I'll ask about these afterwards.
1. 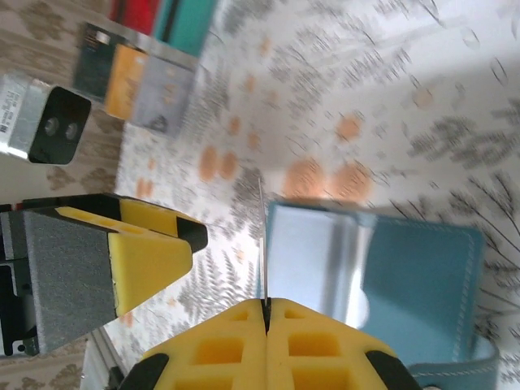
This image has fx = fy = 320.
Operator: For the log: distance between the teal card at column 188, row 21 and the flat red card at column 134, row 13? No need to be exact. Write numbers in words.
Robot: eight centimetres
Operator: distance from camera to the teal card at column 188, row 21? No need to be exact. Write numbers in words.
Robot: thirty-eight centimetres
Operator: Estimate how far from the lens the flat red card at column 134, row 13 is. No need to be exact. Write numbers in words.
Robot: thirty-nine centimetres
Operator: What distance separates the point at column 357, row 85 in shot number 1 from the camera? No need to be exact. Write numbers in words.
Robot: twenty-one centimetres
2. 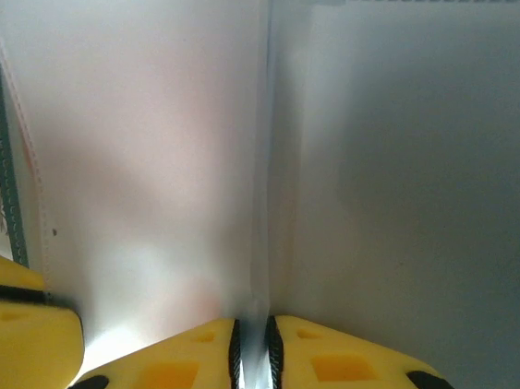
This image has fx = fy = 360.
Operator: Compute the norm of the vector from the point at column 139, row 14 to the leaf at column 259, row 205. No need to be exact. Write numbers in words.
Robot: five centimetres
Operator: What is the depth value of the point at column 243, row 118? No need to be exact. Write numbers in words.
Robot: seven centimetres
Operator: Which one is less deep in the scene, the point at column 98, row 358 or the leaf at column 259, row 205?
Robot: the leaf at column 259, row 205
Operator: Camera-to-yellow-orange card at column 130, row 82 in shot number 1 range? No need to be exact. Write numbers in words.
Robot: forty centimetres
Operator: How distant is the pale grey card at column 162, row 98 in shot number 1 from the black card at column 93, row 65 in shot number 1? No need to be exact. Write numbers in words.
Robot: ten centimetres
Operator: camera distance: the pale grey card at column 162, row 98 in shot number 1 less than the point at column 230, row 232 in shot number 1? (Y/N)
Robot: N
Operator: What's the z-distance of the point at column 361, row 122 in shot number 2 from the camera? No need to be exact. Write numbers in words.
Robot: seven centimetres
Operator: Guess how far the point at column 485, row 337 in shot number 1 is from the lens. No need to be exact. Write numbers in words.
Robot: fourteen centimetres
